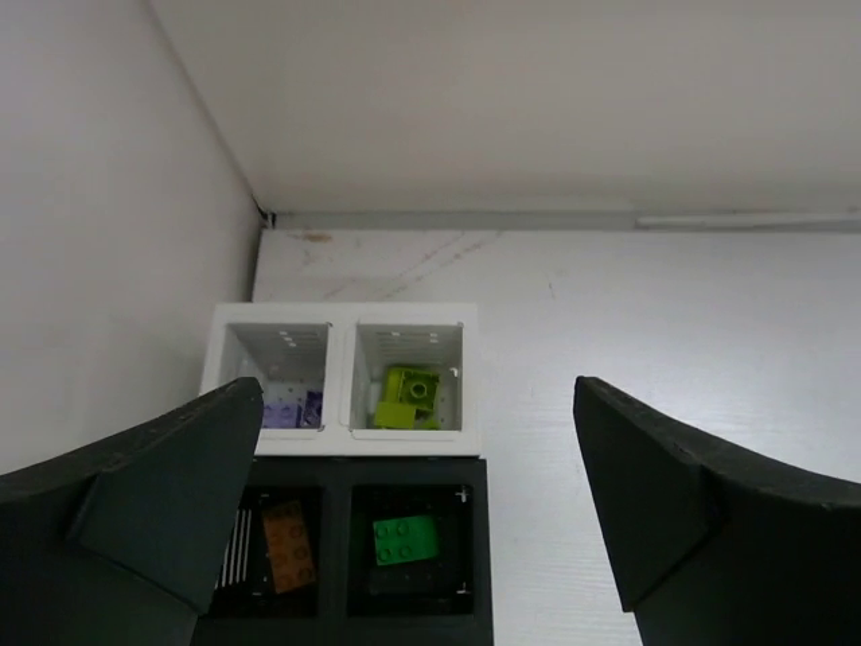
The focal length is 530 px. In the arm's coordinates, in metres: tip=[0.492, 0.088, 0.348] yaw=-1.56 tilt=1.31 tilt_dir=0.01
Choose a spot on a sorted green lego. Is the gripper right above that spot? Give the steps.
Sorted green lego: at (401, 539)
Going straight down, the gripper lands at: (427, 486)
Offset right in the picture ≈ -0.022 m
Offset up in the picture ≈ -0.027 m
Picture right, in the arm's axes = (cos(yaw), sin(yaw)) = (cos(-1.56), sin(-1.56)) = (0.011, -1.000)
Picture up, in the arm's axes = (-sin(yaw), cos(yaw)) = (1.000, 0.011)
Move = offset right × picture right + offset up × picture up = -0.022 × (0.011, -1.000) + (-0.027) × (1.000, 0.011) = (-0.027, 0.022) m
Target = tip + move = (0.492, 0.088) + (-0.027, 0.022) = (0.465, 0.110) m
Distance to move = √((-0.027)² + 0.022²) = 0.035 m
Lined up (within 0.02 m)? 0.035 ≥ 0.02, so no
